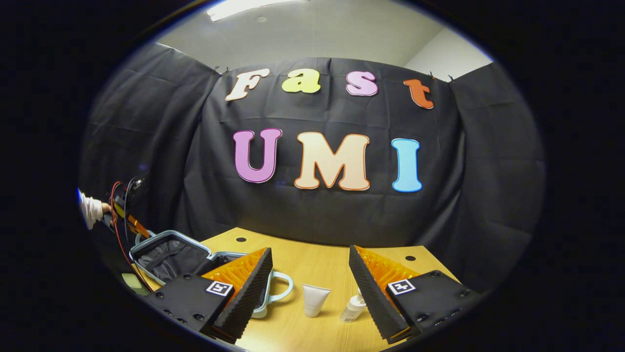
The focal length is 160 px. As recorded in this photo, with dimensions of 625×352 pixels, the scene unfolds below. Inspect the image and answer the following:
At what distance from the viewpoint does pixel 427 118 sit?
670mm

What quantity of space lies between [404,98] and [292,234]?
113.4cm

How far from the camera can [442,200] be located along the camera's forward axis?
650mm

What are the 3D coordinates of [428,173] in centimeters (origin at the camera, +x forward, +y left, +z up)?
(66.6, -62.5, 4.7)

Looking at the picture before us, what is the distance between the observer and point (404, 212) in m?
0.691

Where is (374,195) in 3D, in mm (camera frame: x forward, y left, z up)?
(716, -303, -83)

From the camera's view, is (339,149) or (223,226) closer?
(339,149)

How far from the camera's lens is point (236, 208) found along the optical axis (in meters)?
0.826

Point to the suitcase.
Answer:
(170,254)

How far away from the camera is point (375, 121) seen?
28.87 inches

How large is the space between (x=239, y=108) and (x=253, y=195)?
24.80 inches

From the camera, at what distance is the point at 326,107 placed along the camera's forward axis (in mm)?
772

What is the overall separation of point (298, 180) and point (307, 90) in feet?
2.045

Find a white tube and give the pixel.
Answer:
[315,299]

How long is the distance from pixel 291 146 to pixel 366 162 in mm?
392

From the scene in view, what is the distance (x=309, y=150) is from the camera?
0.765 meters

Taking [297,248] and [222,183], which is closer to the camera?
[297,248]

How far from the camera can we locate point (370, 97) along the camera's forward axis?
0.738 meters

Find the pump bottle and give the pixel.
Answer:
[352,307]
